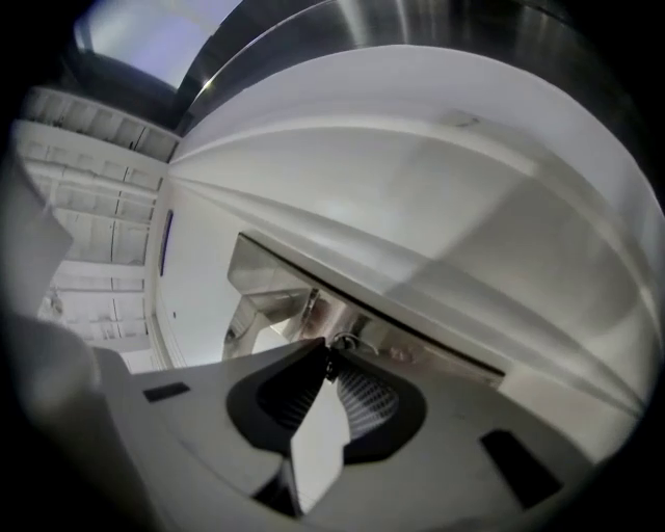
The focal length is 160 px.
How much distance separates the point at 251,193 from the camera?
0.15 m

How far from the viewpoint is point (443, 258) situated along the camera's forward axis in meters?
0.08

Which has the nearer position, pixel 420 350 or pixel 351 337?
pixel 420 350

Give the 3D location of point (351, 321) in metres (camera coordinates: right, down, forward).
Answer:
(0.017, 0.047, 0.120)

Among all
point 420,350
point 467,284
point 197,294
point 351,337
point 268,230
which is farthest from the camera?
point 197,294

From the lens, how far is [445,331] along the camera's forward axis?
9.1cm

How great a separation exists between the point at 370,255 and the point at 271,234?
0.09 metres

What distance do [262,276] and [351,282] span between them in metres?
0.11

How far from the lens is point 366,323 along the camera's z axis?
11.6 centimetres

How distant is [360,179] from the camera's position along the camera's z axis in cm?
9.3

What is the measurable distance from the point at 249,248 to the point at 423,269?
19.4 cm

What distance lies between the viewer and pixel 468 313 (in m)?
0.07

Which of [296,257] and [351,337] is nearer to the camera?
[351,337]

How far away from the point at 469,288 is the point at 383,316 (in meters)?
0.06

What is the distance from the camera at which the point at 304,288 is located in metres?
0.14

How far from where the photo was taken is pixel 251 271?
0.610 feet

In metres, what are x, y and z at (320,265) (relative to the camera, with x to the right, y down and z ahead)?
(-0.009, 0.002, 0.144)

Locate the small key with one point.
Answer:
[340, 344]
